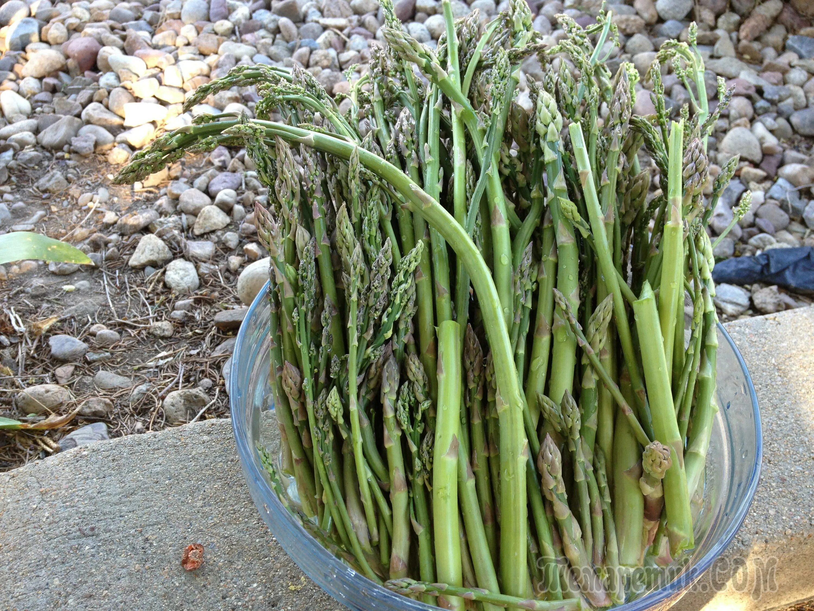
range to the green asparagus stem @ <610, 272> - 55.3 centimeters
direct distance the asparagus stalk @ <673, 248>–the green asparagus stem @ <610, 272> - 3.5 centimeters
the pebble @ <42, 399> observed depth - 76.4 centimeters
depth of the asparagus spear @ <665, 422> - 53.2 centimeters
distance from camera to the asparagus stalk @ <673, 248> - 54.8 centimeters
